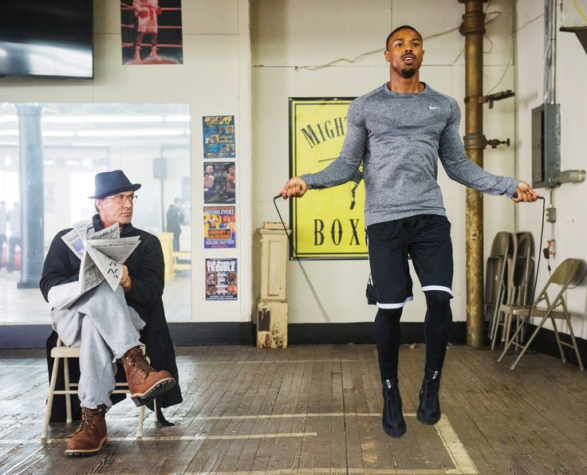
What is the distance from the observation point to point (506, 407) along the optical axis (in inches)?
152

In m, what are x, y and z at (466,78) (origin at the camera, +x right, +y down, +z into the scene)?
(1.58, -1.45, 6.30)

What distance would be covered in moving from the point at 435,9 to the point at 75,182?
12.3ft

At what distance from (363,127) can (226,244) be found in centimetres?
335

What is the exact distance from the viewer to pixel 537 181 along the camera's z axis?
5766 millimetres

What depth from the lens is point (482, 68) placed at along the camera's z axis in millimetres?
6363

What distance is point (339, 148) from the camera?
6.46m

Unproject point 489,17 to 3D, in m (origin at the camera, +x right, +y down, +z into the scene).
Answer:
(1.85, -2.08, 6.50)

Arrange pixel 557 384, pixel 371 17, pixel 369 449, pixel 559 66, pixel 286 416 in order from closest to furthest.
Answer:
pixel 369 449 < pixel 286 416 < pixel 557 384 < pixel 559 66 < pixel 371 17

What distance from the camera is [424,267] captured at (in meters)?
3.07

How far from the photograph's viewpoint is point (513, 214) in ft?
21.4

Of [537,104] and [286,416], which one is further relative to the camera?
[537,104]

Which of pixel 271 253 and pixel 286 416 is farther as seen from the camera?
pixel 271 253

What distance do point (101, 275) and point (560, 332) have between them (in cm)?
385

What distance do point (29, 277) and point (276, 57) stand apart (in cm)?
307

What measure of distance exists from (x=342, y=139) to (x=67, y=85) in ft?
8.48

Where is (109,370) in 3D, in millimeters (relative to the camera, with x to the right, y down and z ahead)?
(-843, 612, 3160)

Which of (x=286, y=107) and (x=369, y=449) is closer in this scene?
(x=369, y=449)

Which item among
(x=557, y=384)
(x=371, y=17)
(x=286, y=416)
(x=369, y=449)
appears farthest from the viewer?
(x=371, y=17)

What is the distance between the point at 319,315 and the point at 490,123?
2423 millimetres

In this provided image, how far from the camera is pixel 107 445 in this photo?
324 cm

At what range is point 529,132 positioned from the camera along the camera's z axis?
6.16 metres

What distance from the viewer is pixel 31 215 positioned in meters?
6.33
